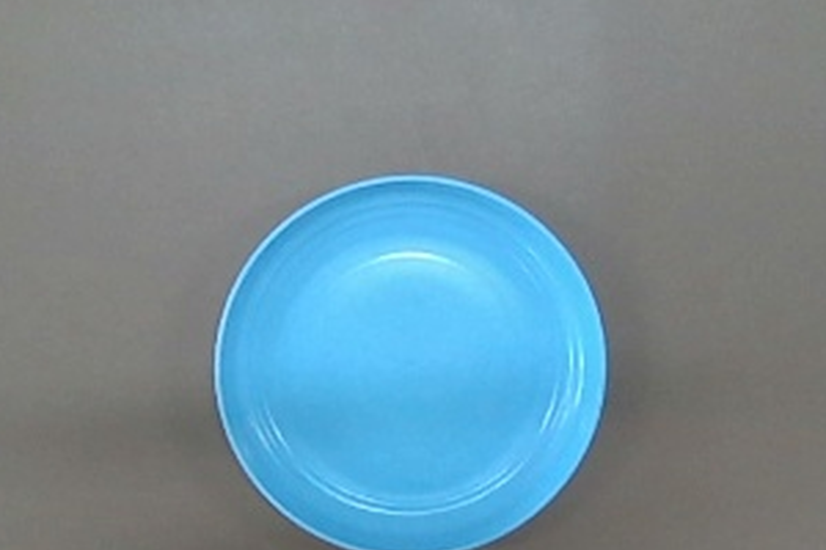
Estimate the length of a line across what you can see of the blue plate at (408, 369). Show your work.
Real size ≈ 19.8 cm
Edges: (213, 368), (607, 368)
Size in pixels = 607 − 213 = 394 px
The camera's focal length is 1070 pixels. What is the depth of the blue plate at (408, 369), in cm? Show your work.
Distance = focal length × real size / size in pixels = 1070 × 19.8 / 394 = 53.8 cm
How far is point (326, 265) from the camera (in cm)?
54.5
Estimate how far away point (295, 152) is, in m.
0.539
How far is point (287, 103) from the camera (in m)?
0.534
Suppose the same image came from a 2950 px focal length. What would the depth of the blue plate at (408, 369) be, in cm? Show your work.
Distance = focal length × real size / size in pixels = 2950 × 19.8 / 394 = 148.2 cm
